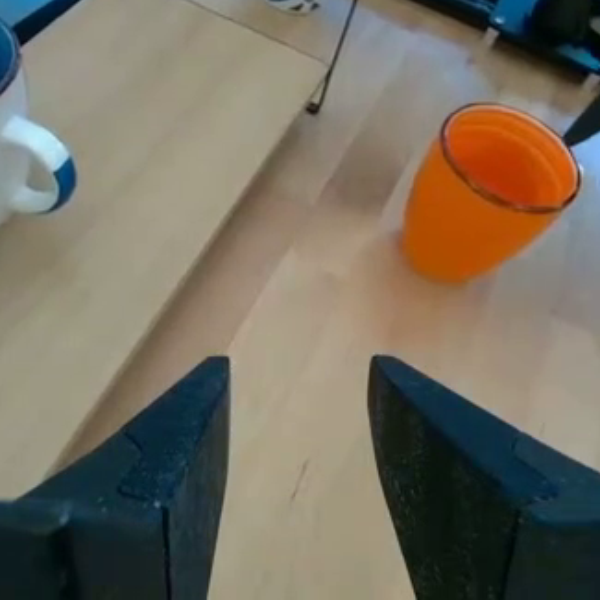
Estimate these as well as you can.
[request] If x were measured leftward from the right edge, which of the orange mug and the image centre would have the higher x, the centre or the object?
[reply] The centre
[request] To slide the orange mug away from the centre of the photo, which side of it should I push, left or right?
[reply] Left
